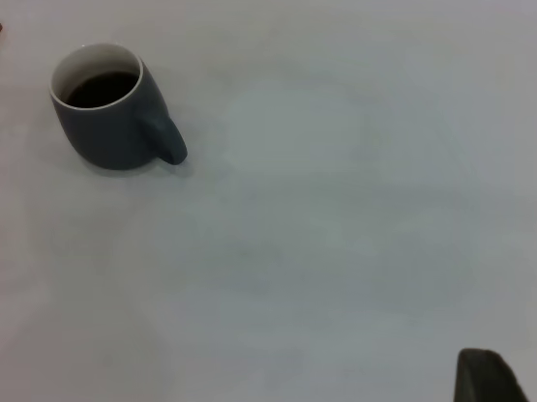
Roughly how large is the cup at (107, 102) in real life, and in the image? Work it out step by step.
Real span ~ 11.8 cm
Opposite edges: (81, 47), (138, 166)
Span in the image = sqrt((138 - 81)**2 + (166 - 47)**2) = 132 px
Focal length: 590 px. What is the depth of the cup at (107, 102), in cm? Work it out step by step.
Depth = focal length * real span / span in the image = 590 * 11.8 / 132 = 52.7 cm
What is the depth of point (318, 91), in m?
0.616
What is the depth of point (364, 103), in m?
0.608
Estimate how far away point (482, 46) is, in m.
0.646
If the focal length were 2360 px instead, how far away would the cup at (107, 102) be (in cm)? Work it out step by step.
Depth = focal length * real span / span in the image = 2360 * 11.8 / 132 = 211.0 cm
